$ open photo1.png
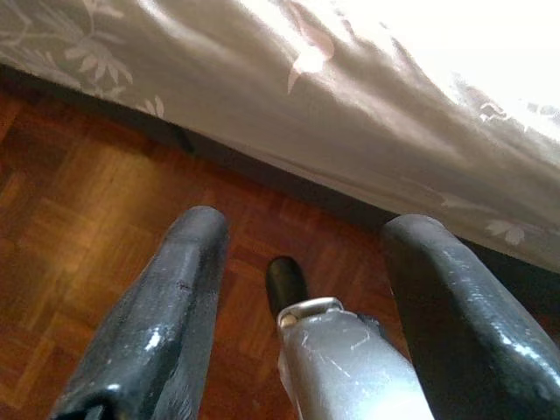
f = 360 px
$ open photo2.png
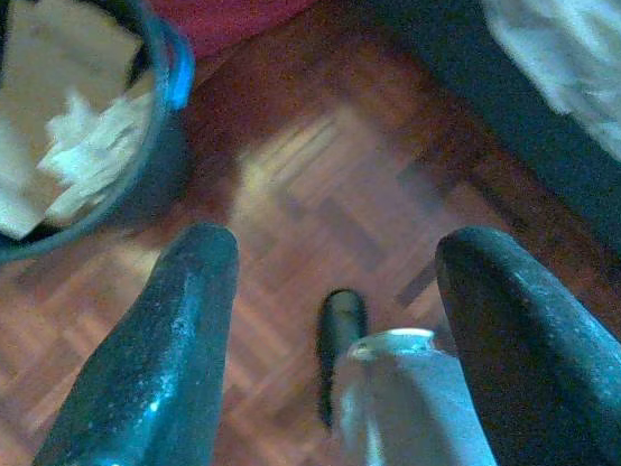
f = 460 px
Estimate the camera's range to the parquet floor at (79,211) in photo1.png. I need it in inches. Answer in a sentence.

The parquet floor at (79,211) in photo1.png sits about 27.2 inches away.

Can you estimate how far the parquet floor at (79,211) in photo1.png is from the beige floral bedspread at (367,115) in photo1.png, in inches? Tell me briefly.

Close to 24.3 inches.

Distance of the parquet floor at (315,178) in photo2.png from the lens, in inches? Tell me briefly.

26.2 inches, roughly.

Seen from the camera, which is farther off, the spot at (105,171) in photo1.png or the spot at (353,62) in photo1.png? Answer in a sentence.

The spot at (105,171) in photo1.png is further away.

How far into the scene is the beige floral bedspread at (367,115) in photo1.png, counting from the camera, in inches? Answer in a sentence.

I'd say 11.3 inches.

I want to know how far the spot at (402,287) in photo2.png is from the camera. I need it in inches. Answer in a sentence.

I'd say 26.0 inches.

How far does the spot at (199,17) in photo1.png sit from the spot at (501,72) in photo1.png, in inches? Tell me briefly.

roughly 9.4 inches

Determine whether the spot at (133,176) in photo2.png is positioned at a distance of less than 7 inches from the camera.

no

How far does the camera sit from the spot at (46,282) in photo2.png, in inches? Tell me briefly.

Depth: 25.5 inches.

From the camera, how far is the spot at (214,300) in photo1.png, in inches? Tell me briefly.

3.3 inches.

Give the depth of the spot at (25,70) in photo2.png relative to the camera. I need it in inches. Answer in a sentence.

The camera is 19.2 inches from the spot at (25,70) in photo2.png.

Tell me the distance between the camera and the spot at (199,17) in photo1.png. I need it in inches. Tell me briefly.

Roughly 11.3 inches.

